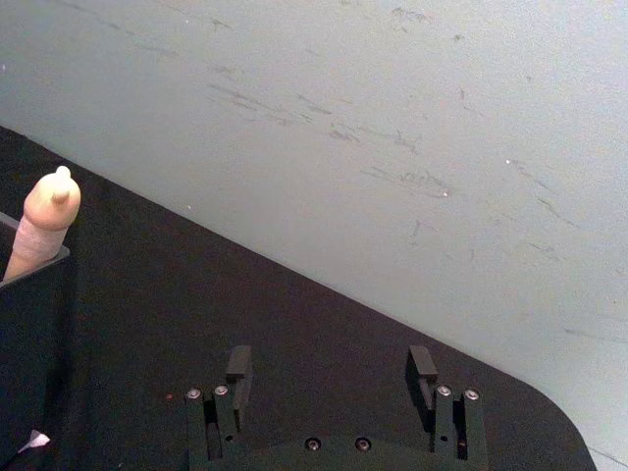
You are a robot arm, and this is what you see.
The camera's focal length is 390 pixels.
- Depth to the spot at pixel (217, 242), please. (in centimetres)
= 44.4
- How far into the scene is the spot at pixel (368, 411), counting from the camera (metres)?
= 0.312
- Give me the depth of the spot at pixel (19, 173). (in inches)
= 16.6
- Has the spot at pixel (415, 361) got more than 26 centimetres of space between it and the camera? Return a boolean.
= false
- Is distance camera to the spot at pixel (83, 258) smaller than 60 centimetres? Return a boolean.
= true
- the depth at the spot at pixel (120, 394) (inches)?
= 9.8
